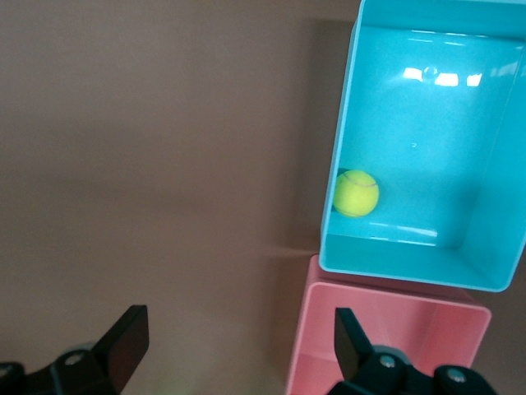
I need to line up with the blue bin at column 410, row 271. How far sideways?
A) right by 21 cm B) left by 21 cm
A)
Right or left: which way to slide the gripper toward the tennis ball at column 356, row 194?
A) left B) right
B)
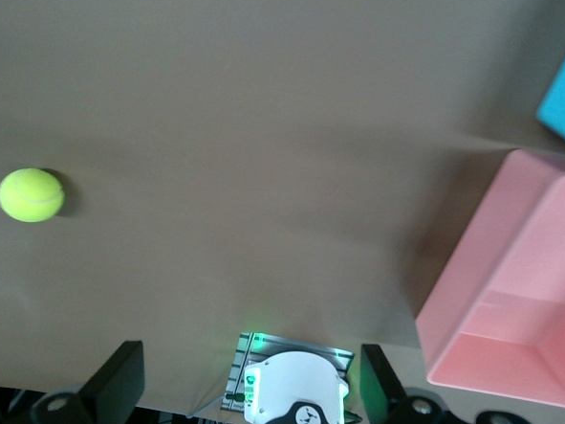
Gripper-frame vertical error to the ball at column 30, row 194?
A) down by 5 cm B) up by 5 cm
B)
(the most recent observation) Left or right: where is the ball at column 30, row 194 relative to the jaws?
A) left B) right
A)
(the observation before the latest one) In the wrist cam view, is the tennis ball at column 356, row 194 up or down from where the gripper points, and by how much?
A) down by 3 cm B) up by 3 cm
B)
